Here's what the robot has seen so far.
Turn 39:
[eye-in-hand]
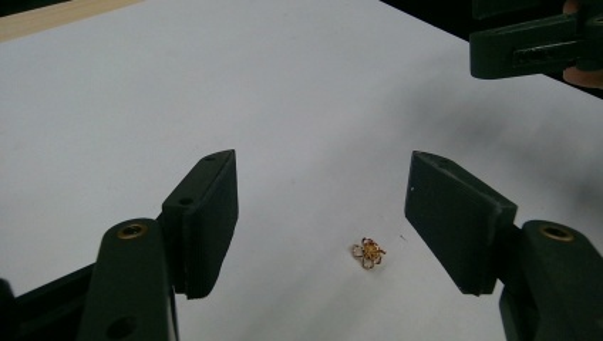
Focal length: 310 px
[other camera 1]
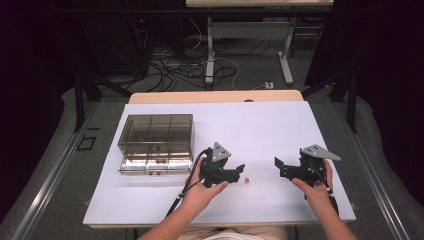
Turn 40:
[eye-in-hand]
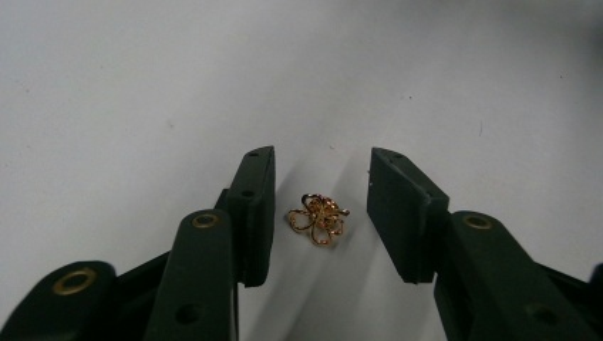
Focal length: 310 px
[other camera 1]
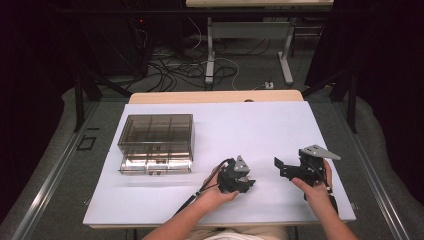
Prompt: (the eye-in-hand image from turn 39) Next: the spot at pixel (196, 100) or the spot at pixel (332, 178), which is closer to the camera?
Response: spot at pixel (332, 178)

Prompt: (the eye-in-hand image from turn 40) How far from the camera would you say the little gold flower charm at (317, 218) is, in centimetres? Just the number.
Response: 10.6

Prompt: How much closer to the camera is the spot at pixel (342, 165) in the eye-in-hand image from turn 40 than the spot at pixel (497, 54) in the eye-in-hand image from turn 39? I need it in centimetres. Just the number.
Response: 2.8

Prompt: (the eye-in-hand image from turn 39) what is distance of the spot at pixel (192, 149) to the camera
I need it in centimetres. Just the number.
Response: 22.7

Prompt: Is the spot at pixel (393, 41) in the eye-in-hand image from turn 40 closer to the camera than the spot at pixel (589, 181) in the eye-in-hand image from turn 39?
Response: Yep.

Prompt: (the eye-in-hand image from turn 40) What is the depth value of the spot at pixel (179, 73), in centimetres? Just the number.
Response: 13.5

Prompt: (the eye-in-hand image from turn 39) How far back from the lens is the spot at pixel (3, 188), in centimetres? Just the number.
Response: 19.3

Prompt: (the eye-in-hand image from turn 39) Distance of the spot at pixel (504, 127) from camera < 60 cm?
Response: Yep.

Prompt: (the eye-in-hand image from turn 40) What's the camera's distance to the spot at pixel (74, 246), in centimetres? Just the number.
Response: 9.7

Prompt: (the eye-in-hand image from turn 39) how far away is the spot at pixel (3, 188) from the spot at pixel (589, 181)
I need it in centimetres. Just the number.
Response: 42.0

